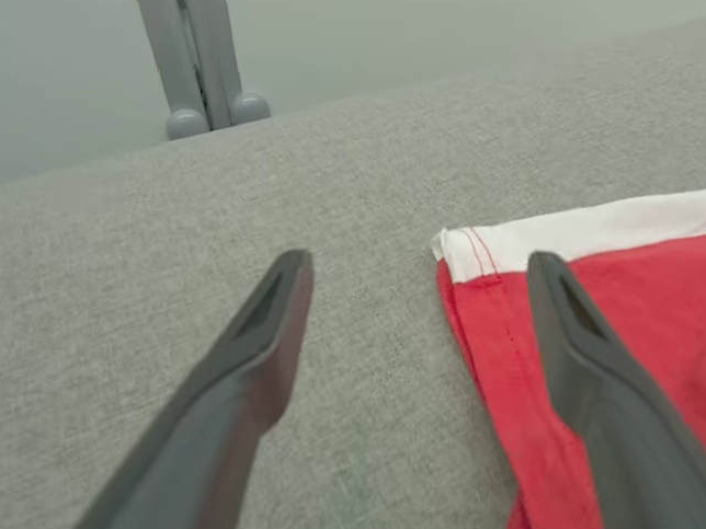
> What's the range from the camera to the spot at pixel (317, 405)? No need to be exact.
0.16 m
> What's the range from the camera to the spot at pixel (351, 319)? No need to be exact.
0.18 m
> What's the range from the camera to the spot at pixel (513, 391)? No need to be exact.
0.15 m
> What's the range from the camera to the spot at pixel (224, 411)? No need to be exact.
0.07 m
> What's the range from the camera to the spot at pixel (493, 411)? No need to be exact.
0.15 m
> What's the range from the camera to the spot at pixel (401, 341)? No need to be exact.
0.17 m
